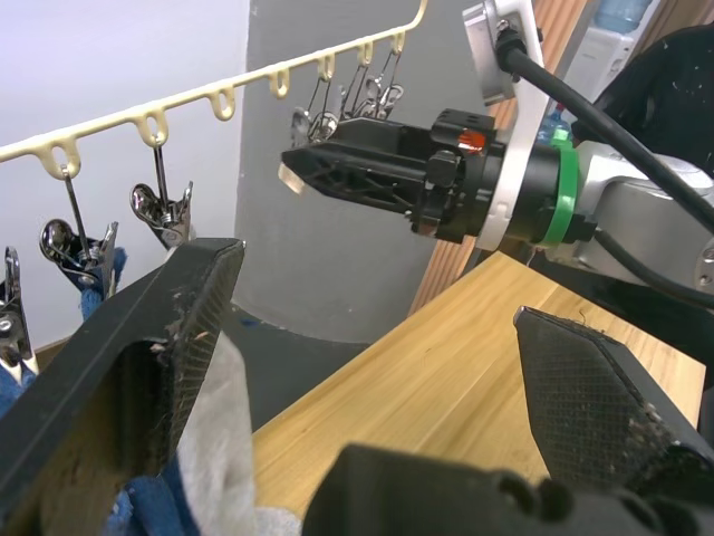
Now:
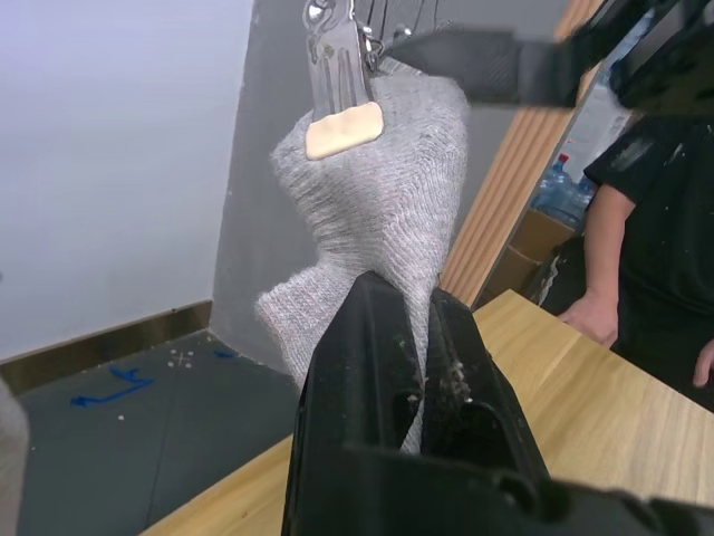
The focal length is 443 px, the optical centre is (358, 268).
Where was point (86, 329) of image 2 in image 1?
hidden
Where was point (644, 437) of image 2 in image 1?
hidden
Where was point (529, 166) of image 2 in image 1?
hidden
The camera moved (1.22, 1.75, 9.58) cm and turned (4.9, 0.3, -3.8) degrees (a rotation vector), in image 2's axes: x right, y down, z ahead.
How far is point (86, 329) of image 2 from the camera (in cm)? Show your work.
Same point in image 1: hidden, so can't triangulate
Depth by eye ≈ 87.5 cm
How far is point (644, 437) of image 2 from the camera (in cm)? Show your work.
Same point in image 1: hidden, so can't triangulate
Depth by eye ≈ 37.3 cm
